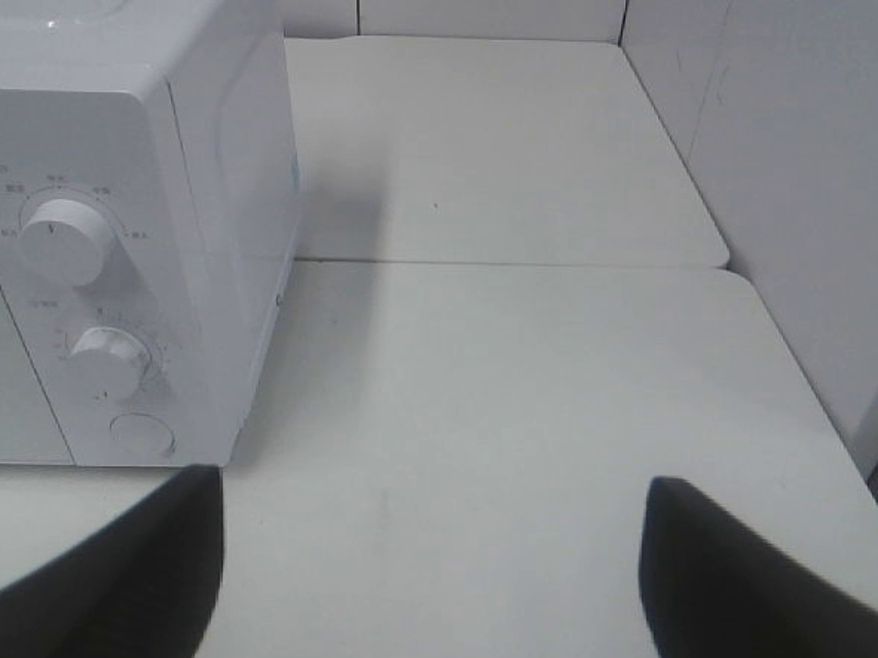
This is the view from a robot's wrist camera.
| measured fingertip distance to the microwave at pixel (129,223) | 28.0 centimetres |
